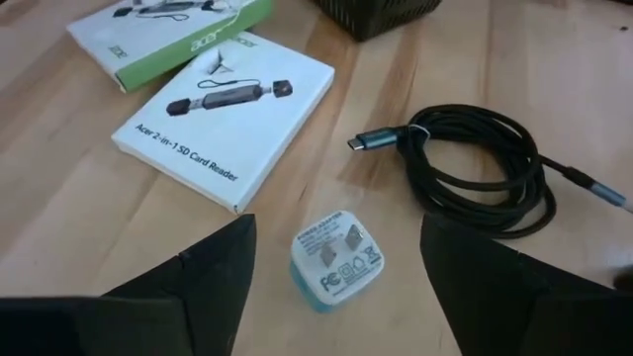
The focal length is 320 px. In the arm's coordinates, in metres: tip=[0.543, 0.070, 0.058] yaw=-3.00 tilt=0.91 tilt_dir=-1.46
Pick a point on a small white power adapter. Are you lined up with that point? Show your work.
Small white power adapter: pixel (337, 263)
Spot straight below the gripper: (339, 255)
Gap right in the image ≈ 0.000 m
Gap up in the image ≈ -0.003 m
Image right, in the arm's axes = (cos(yaw), sin(yaw)) = (cos(-3.00), sin(-3.00)) = (-0.990, -0.141)
Image up, in the arm's axes = (-sin(yaw), cos(yaw)) = (0.141, -0.990)
Move = gap right × image right + gap up × image up = 0.000 × (-0.990, -0.141) + (-0.003) × (0.141, -0.990) = (0.000, 0.003) m
Goal = tip + move = (0.543, 0.070) + (0.000, 0.003) = (0.543, 0.073) m
Distance to move = √(0.000² + 0.003²) = 0.003 m
Lined up (within 0.02 m)? 0.003 < 0.02, so yes
